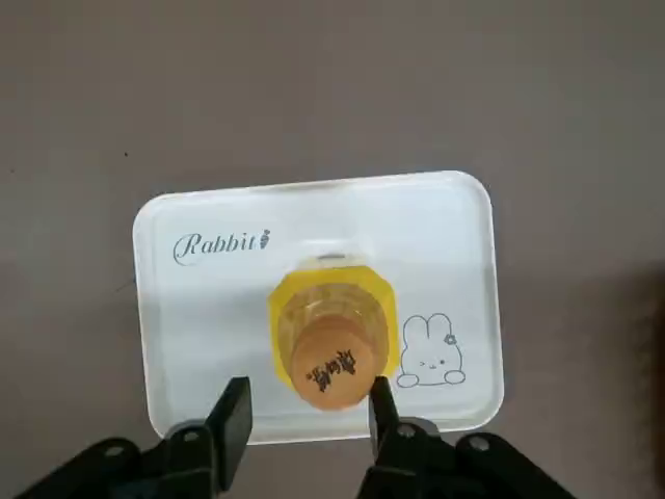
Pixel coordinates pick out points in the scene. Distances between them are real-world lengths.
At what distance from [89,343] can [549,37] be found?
1.571 feet

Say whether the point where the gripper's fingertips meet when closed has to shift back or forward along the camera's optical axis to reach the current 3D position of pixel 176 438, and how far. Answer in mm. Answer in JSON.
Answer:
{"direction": "back", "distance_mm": 51}

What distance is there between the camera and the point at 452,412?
0.347 metres

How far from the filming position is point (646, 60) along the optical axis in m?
0.337

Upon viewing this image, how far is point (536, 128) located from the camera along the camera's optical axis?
1.118 ft

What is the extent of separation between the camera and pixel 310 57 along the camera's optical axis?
0.344m

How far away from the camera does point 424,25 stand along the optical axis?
0.341m

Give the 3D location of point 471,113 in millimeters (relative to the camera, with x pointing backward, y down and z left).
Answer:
(-342, -117, -117)

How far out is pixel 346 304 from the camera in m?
0.158

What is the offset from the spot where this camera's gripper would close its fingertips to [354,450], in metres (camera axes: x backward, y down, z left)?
(-0.195, 0.120, -0.027)

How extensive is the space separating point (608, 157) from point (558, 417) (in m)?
0.227

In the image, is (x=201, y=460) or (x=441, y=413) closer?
(x=201, y=460)

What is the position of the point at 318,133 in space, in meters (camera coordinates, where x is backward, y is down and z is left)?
(-0.345, -0.101, 0.013)

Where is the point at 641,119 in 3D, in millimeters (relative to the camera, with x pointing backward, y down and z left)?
(-338, -112, -261)

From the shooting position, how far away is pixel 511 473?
8.9 centimetres

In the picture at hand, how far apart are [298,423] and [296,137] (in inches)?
9.78

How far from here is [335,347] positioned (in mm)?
133

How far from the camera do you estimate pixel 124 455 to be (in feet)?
0.326

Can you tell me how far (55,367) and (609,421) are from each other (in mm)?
488

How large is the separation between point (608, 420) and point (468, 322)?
5.84 inches

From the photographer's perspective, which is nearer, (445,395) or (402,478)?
(402,478)

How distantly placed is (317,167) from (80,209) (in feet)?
0.696

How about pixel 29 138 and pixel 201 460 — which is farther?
pixel 29 138

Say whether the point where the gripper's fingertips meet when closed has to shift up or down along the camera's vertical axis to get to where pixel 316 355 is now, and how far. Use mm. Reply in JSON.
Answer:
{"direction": "up", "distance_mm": 20}

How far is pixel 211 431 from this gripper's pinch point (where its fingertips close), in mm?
52
